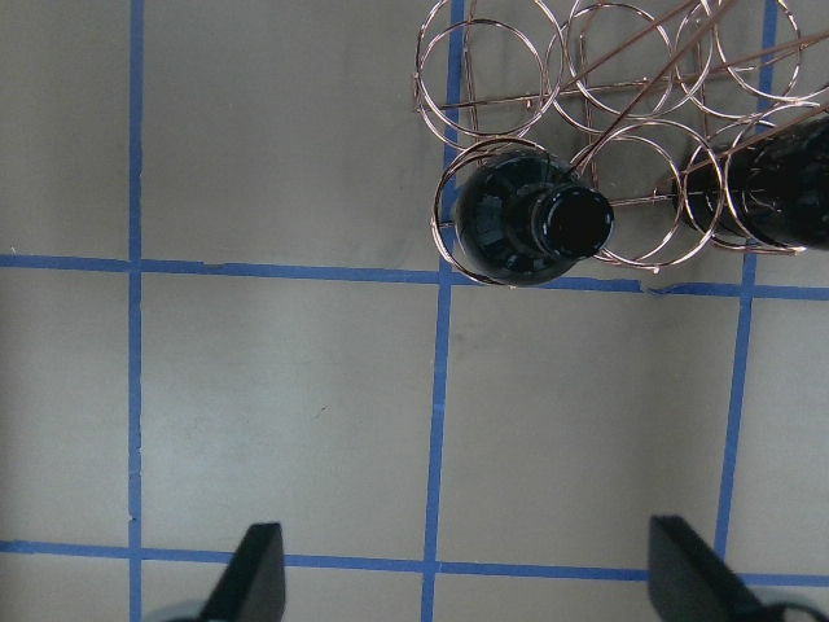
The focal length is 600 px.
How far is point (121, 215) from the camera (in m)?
0.467
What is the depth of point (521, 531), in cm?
49.1
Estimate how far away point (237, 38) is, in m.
0.452
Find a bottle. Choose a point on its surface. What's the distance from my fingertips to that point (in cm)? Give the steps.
Where the fingertips would meet: pixel (462, 532), depth ≈ 16.0 cm
Bottle: pixel (505, 195), depth ≈ 29.5 cm
Forward = object depth - fingertip depth = 29.5 - 16.0 = 13.5 cm
Right of the fingertips ≈ 3.0 cm
Down from the fingertips ≈ -11.5 cm
Distance = √(forward² + right² + down²) = √(13.5² + 3.0² + (-11.5)²) = 18.0 cm
